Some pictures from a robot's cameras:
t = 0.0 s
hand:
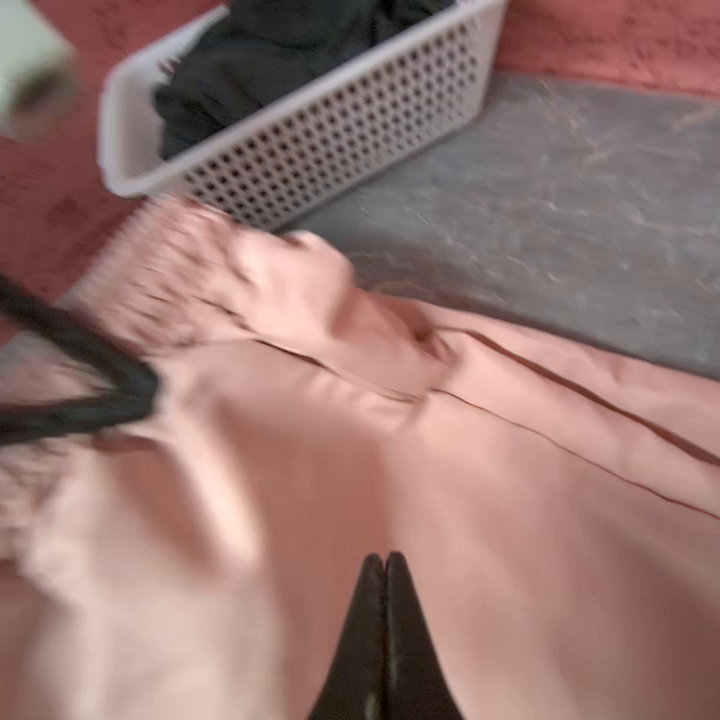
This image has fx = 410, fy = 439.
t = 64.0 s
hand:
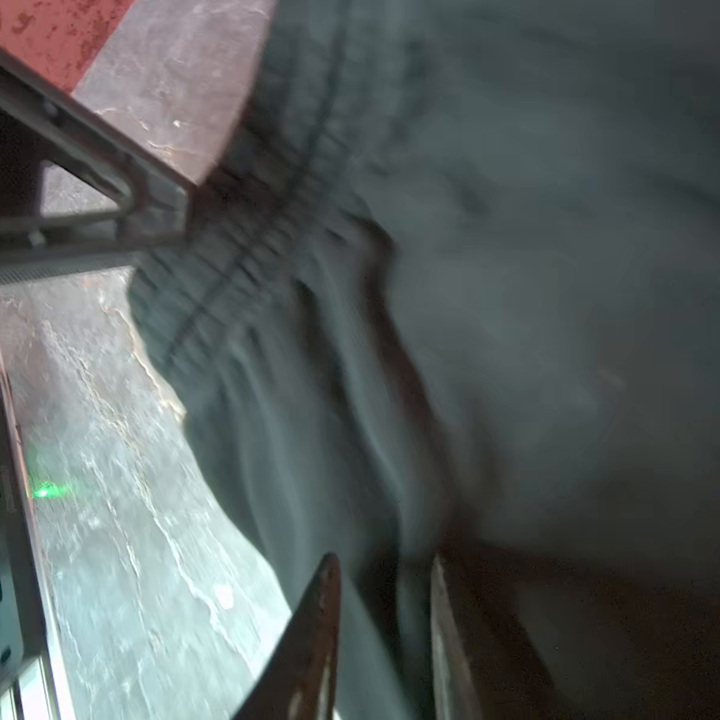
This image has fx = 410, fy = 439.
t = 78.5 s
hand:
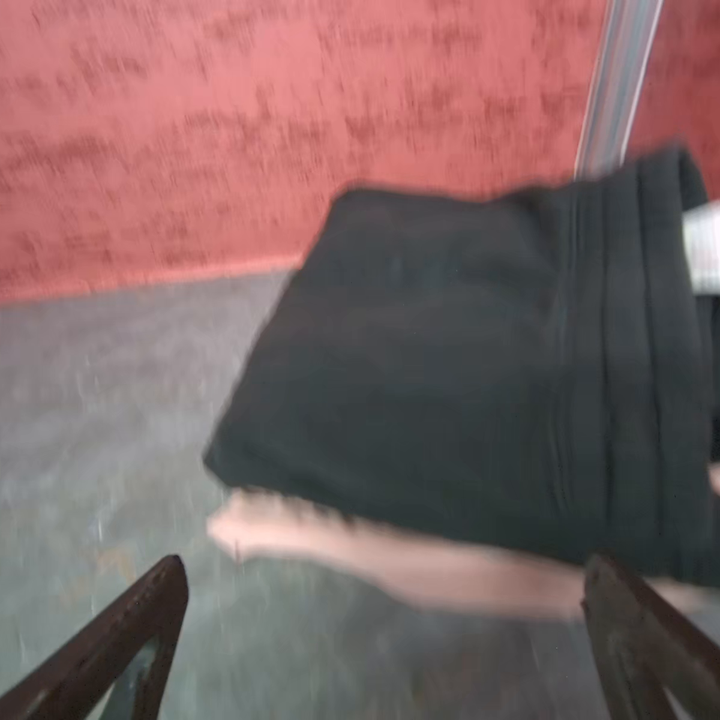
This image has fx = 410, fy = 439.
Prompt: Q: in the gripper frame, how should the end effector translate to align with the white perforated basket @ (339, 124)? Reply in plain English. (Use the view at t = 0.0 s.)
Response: I'd say 2.6 cm left and 9.2 cm up.

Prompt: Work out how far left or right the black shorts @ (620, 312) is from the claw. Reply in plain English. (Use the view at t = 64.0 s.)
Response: Around 5.2 cm right.

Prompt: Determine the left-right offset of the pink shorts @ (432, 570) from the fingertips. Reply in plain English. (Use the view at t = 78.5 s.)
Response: Around 2.3 cm right.

